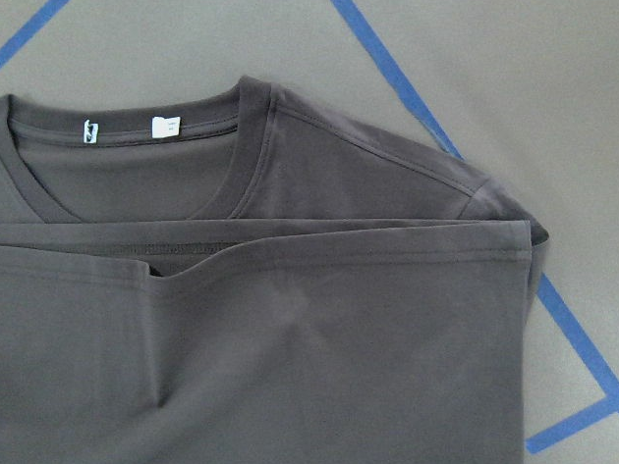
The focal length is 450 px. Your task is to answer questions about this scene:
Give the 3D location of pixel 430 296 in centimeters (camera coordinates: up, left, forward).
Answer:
(-3.9, -7.2, 27.0)

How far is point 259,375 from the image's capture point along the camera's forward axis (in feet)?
0.97

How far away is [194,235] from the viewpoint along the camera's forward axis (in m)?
0.29

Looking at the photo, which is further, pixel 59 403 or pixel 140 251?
pixel 59 403

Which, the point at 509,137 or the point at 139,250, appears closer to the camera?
the point at 509,137

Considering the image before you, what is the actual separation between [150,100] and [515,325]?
262 millimetres

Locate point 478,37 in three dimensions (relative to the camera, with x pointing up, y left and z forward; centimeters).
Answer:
(10.9, -9.5, 25.3)

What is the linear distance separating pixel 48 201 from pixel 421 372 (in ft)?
0.89

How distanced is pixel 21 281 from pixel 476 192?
31.0 cm

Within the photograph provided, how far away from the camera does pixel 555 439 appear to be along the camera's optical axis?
265mm

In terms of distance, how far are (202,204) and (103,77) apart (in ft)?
0.35

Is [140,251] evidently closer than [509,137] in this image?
No

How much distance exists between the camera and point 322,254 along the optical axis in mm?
280

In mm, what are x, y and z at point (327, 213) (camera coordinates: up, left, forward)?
(11, -11, 277)

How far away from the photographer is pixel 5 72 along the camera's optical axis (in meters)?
0.31

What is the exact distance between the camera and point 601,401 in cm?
25.9

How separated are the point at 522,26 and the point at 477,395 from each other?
0.21m

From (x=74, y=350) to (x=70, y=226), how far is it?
88 millimetres

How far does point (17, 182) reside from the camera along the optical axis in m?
0.31

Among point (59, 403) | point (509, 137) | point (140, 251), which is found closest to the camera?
point (509, 137)

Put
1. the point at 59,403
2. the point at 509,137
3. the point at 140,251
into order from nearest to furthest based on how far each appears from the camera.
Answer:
the point at 509,137 < the point at 140,251 < the point at 59,403

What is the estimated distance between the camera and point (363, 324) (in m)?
0.28

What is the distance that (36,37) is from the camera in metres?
0.30
